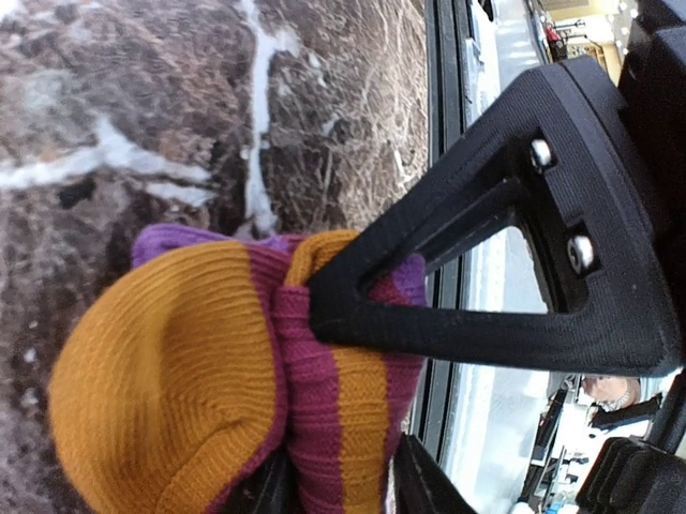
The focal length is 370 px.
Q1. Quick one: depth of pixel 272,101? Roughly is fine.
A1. That's 10cm.

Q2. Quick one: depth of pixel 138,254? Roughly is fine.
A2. That's 7cm.

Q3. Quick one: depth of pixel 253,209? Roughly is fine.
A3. That's 9cm.

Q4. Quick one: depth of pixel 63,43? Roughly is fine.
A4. That's 5cm.

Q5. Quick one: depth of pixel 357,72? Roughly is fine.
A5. That's 12cm.

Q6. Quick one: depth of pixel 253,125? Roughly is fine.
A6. That's 9cm.

